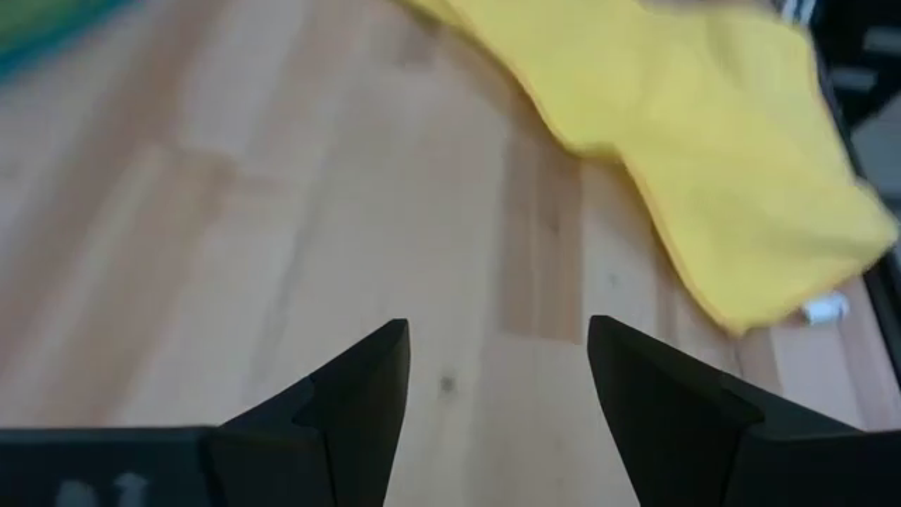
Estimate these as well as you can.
### how much to nudge the hand left or right for the towel at (676, 126)
(in cm) Digits only. Use signs: + is right.
11.7

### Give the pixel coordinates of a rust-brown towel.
not in frame

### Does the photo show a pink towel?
no

